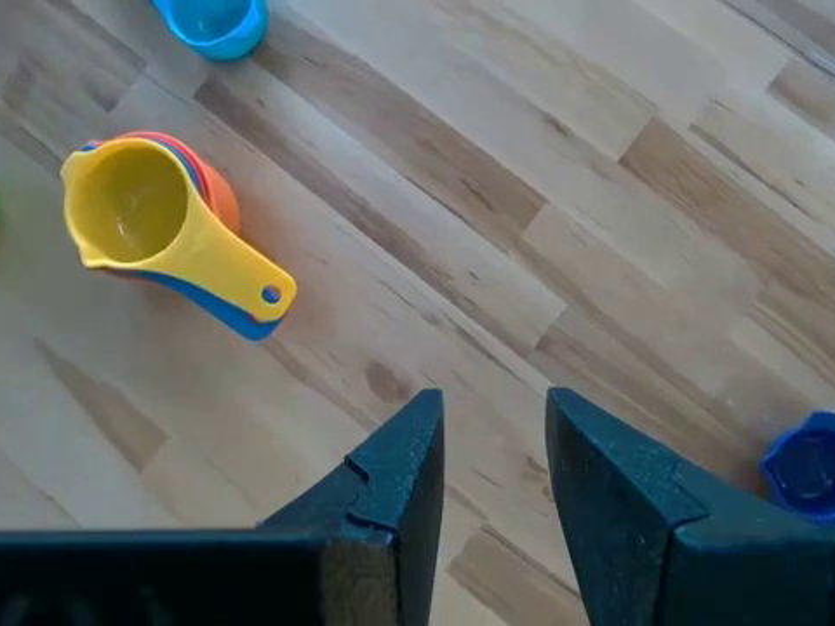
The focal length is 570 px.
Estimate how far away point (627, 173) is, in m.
0.350
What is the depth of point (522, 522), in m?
0.345
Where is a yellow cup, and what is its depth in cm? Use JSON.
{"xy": [145, 226], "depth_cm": 33.9}
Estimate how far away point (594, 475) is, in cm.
8.0
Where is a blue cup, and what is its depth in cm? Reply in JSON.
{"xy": [218, 26], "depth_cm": 37.1}
